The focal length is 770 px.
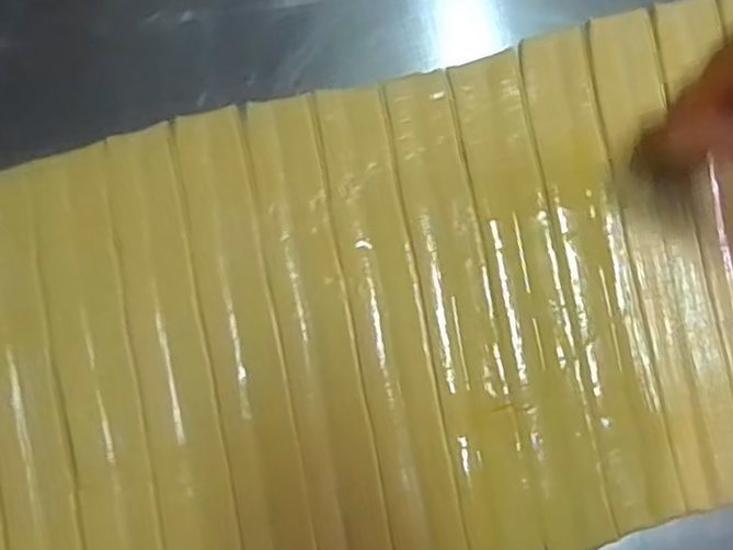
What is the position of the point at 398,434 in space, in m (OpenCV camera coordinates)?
(0.021, 0.100, 0.478)

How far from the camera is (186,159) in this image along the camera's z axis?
0.513 m

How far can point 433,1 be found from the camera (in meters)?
0.516

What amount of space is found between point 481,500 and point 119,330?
0.247 meters

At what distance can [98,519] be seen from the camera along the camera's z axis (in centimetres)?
48.7

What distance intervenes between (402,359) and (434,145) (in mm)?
138

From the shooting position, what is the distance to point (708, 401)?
463mm

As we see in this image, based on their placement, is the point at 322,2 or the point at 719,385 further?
the point at 322,2

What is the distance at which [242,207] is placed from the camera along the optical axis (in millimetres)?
503

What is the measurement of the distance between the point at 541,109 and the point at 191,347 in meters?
0.270

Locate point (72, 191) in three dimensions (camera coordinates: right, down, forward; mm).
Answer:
(-183, -52, 516)

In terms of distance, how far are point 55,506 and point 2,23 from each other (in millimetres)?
313

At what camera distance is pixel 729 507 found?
0.453 metres

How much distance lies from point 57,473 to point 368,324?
21.0cm

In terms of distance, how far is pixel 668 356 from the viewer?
0.469 metres

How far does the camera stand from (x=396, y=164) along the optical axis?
1.627 ft

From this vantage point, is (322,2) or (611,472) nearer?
(611,472)

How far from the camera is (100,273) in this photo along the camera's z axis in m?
0.502

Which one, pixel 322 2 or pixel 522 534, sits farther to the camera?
pixel 322 2

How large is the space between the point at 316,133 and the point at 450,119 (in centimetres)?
8.6

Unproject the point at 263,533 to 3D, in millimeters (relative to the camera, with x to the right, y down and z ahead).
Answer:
(-62, 159, 477)
